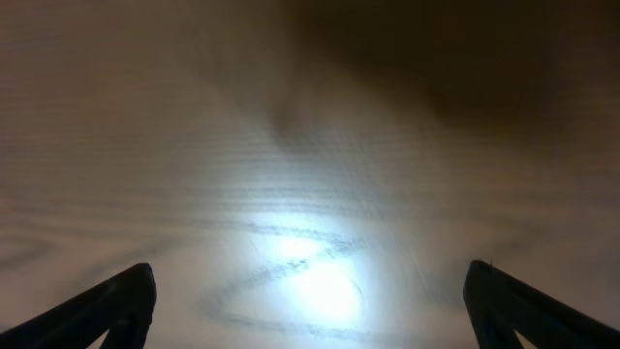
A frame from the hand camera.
What's the distance to point (x=542, y=41) from the camera position in metres? A rough figure will do. Reply in plain English.
=> The estimated depth of point (x=542, y=41) from the camera is 0.14 meters.
What is the distance between the camera and point (x=274, y=236) in metres? A rough figure will do. Reply in plain English.
=> The depth of point (x=274, y=236) is 0.18 meters.
distance camera point (x=44, y=135)
I need it in metres. A rough figure will do. Reply in plain English.
=> The distance between the lens and point (x=44, y=135) is 0.18 meters.
Tell me the distance from the camera to point (x=189, y=149). I need it in metres. A rough figure will do. Reply in plain English.
=> Measured from the camera, point (x=189, y=149) is 0.17 meters away.
What's the camera's distance to point (x=565, y=106) in metres? A rough figure will do. Reply in plain English.
=> The camera's distance to point (x=565, y=106) comes out to 0.14 meters.
Distance of point (x=325, y=197) from the lens in metres? A rough figure will do. Reply in plain English.
=> Looking through the camera, point (x=325, y=197) is about 0.17 meters away.
how about point (x=440, y=50), is it farther than 0.2 meters from the camera
(Y/N)
=> N.
